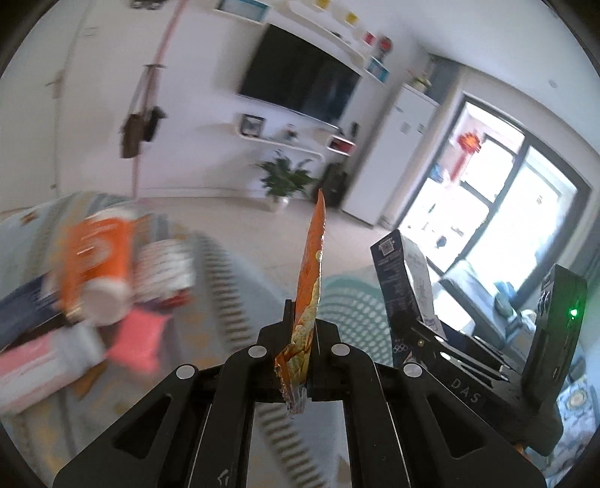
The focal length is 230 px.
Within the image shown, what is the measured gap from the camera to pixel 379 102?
2.101 meters

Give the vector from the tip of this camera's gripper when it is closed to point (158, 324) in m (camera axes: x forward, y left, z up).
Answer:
(0.048, 0.133, -0.037)

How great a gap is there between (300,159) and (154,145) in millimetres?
1321

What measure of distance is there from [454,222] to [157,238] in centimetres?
400.1

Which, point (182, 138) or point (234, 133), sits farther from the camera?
point (234, 133)

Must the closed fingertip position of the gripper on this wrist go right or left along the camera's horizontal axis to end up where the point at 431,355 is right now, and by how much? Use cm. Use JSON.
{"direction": "right", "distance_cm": 7.3}

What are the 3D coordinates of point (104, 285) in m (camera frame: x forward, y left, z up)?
(0.138, 0.162, -0.031)

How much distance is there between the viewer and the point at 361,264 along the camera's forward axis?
1.946m

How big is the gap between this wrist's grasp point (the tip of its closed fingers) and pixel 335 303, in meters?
0.458

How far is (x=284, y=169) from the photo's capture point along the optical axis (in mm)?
1825

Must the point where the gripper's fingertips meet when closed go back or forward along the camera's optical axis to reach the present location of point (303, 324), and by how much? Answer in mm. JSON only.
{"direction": "back", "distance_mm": 48}

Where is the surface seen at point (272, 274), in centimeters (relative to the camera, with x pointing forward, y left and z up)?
(143.2, 17.1, -16.6)

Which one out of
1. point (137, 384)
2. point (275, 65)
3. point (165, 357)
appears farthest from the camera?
point (275, 65)

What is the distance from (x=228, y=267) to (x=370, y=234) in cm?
240.8

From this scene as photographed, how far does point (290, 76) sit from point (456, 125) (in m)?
2.207

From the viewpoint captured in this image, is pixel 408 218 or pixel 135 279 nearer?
pixel 135 279

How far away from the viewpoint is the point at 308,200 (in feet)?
8.336

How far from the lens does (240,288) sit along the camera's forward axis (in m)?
0.278

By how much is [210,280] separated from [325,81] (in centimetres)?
201.3

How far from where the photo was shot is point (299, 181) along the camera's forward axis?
1.870 m

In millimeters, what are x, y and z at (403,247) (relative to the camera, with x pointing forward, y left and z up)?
(180, -86, 1)

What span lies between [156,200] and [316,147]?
5.068 feet

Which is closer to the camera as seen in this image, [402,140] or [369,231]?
[402,140]

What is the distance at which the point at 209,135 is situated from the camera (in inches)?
58.62

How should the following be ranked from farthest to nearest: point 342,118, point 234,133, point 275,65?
point 342,118
point 234,133
point 275,65

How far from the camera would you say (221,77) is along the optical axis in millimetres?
1218

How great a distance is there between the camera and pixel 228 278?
0.281m
